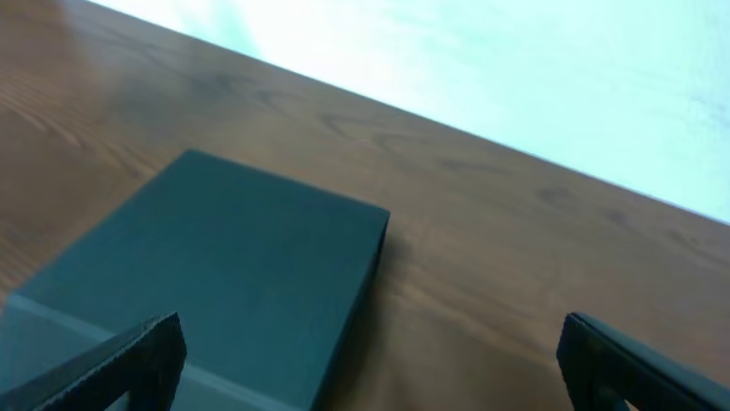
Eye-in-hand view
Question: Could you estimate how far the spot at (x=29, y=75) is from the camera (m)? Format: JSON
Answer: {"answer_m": 0.591}

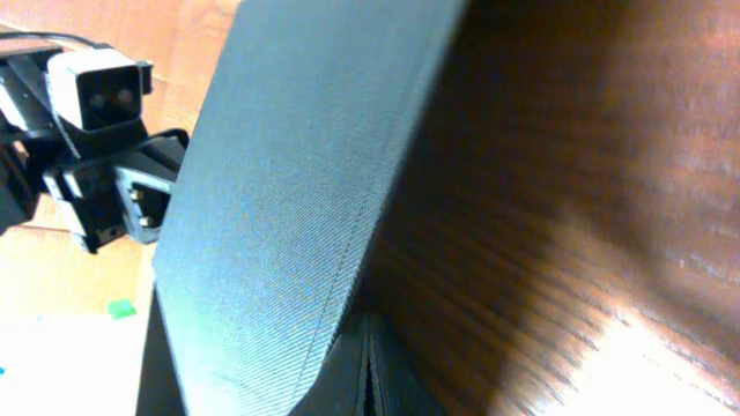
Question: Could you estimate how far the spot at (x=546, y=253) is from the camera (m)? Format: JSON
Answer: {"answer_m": 0.121}

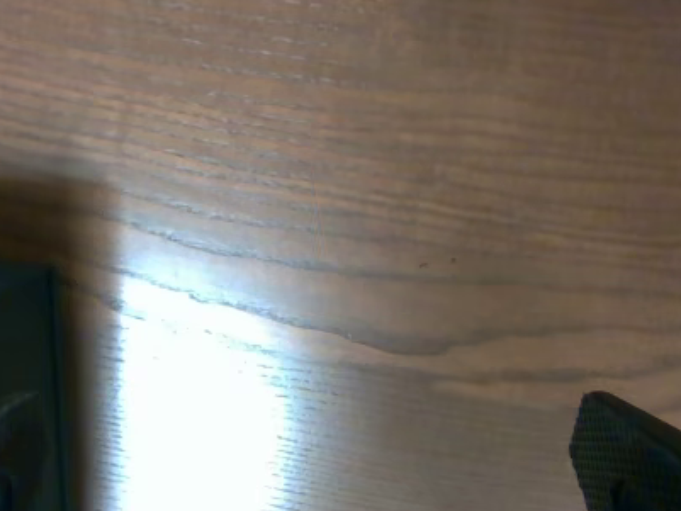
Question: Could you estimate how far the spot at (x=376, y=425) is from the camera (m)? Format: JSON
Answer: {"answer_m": 0.286}

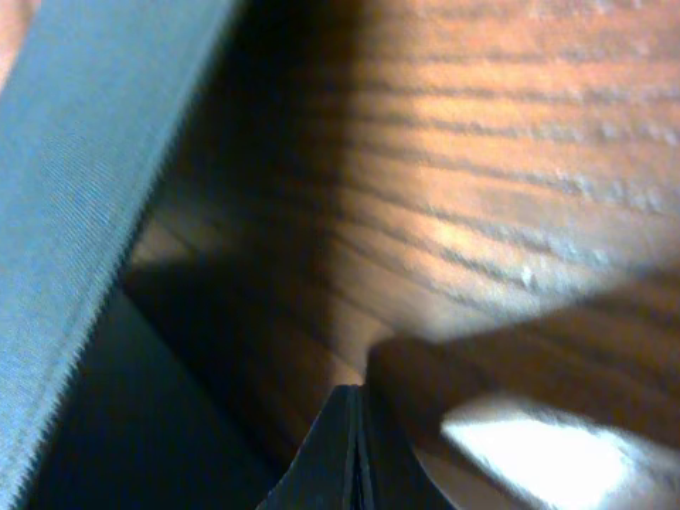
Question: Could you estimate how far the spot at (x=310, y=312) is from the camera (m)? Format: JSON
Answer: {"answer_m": 0.111}

